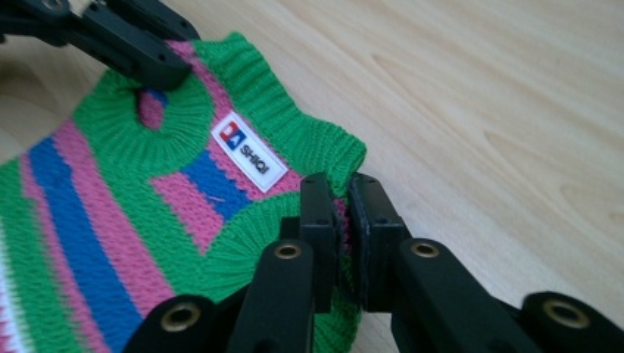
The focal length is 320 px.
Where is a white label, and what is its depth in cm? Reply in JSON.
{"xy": [250, 153], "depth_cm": 12.7}
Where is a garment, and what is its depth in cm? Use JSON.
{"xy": [139, 221], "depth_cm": 11.6}
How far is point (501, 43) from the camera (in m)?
0.18
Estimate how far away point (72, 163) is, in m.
0.14
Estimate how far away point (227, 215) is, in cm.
11.2
